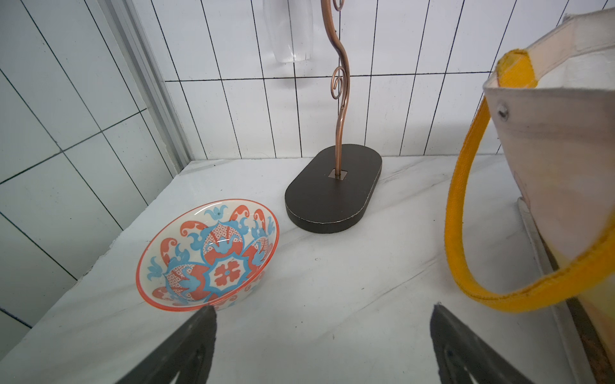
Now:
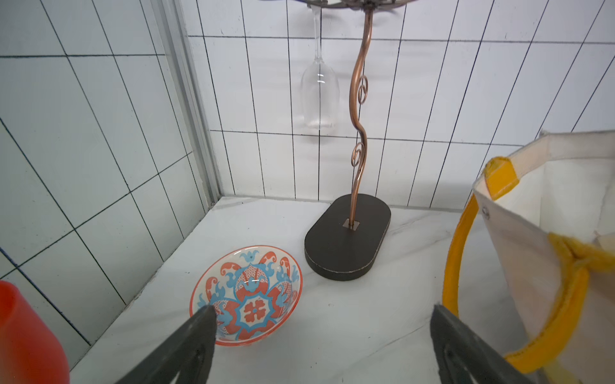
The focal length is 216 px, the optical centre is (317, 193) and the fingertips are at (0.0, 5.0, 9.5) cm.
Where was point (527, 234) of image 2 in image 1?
[571, 114]
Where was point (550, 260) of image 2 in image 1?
[607, 143]
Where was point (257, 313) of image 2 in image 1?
[229, 275]
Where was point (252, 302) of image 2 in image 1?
[224, 265]
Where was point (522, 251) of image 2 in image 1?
[561, 144]
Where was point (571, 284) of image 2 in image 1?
out of view
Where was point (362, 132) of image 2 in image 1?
[342, 52]
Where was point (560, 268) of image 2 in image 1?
out of view
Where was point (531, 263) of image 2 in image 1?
[574, 158]
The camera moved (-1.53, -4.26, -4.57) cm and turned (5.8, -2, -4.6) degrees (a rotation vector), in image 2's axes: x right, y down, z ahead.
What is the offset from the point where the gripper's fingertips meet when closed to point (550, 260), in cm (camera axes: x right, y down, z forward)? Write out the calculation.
Match in image 1: (607, 143)
Lens distortion: small
Corrected for the turn = (607, 143) rotated by (-5.8, 2, 4.6) degrees = (627, 188)
Disparity in x = 627 - 550 = 77 px
Pixels from centre = 627 - 317 = 310 px
Depth = (focal length · move right - pixels from centre · move ahead) / disparity = (216 · (-1.53) - 310 · (-4.57)) / 77 = (-330.48 - (-1416.7)) / 77 = 1086.22 / 77 = 14.1 cm
Right of the camera ≈ 15.3 cm
Down from the camera ≈ 4.1 cm
From the fingertips = (right, down, depth) - fingertips = (15.3, 4.1, 14.1) - (0.0, 5.0, 9.5) = (15.3, -0.9, 4.6) cm
If I closed now, would that point be between the fingertips? no
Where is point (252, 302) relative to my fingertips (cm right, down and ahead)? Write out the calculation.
Match in image 1: (224, 265)
Lens distortion: small
Corrected for the turn = (224, 265) rotated by (-5.8, 2, 4.6) degrees = (223, 281)
Disparity in x = 223 - 252 = -29 px
Pixels from centre = 223 - 317 = -94 px
Depth = (focal length · move right - pixels from centre · move ahead) / disparity = (216 · (-1.53) - (-94) · (-4.57)) / (-29) = (-330.48 - 429.58) / (-29) = -760.06 / (-29) = 26.2 cm
Right of the camera ≈ -8.0 cm
Down from the camera ≈ 12.5 cm
From the fingertips = (right, down, depth) - fingertips = (-8.0, 12.5, 26.2) - (0.0, 5.0, 9.5) = (-8.0, 7.5, 16.7) cm
If I closed now, would that point be between the fingertips? no
